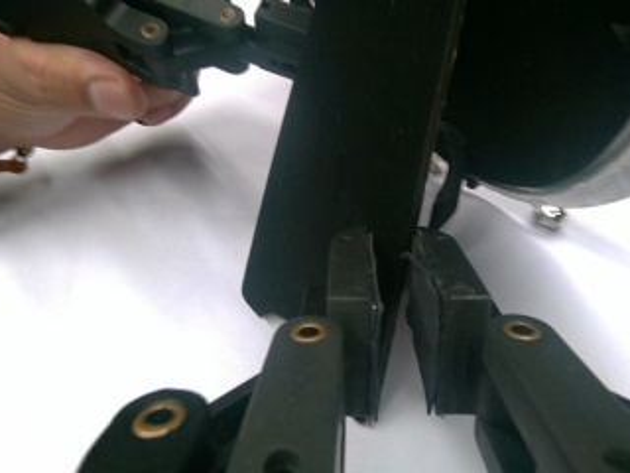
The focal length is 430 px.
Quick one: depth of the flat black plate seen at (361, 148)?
10 cm
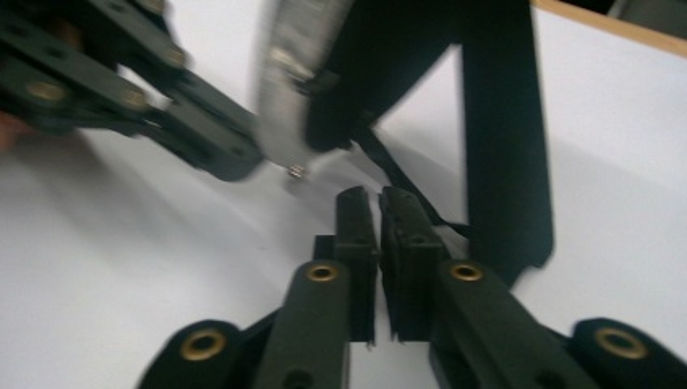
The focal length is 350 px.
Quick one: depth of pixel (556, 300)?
15 cm
